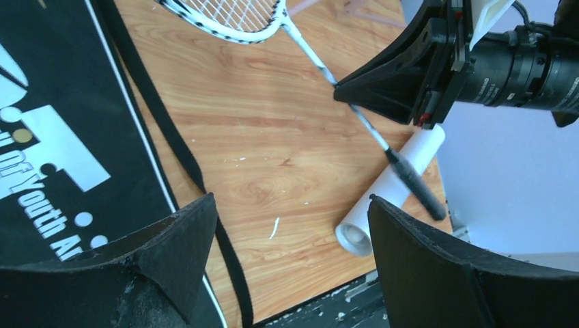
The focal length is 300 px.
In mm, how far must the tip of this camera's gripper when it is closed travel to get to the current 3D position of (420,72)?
163

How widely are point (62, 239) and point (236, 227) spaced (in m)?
0.180

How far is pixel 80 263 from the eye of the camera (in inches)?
2.71

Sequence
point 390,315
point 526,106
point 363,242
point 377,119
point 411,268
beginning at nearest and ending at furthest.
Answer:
point 411,268 → point 390,315 → point 526,106 → point 363,242 → point 377,119

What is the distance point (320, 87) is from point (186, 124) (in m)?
0.267

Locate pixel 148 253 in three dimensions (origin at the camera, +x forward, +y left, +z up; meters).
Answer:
(0.080, 0.040, -0.023)

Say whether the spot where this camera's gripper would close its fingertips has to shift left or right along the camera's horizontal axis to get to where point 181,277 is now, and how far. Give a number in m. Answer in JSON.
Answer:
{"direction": "left", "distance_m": 0.038}

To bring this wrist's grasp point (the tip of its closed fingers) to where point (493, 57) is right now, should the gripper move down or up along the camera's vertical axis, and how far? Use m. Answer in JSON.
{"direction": "up", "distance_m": 0.100}

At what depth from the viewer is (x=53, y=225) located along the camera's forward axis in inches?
9.65

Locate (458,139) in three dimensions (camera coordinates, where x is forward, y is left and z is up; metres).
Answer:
(0.815, -0.454, 0.077)

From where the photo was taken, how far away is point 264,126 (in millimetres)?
439

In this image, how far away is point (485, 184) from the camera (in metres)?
0.772

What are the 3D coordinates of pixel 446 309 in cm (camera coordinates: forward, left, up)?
(7.3, -3.8, -3.5)

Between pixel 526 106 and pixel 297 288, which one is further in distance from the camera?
pixel 297 288

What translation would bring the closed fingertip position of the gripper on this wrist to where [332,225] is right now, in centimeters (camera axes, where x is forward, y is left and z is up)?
(33.8, -6.4, -7.9)

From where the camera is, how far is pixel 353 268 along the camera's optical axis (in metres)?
0.498

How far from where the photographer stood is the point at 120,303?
67 millimetres

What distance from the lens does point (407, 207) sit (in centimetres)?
64.1

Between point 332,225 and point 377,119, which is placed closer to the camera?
point 332,225

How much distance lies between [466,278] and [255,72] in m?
0.429

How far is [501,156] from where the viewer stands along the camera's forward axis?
0.739m

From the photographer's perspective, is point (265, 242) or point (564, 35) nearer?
point (564, 35)

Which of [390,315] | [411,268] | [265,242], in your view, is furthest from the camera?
[265,242]

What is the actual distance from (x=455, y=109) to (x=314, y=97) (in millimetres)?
506

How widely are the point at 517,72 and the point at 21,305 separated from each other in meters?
0.288

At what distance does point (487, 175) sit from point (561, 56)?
64.5cm

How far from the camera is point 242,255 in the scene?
1.231 feet
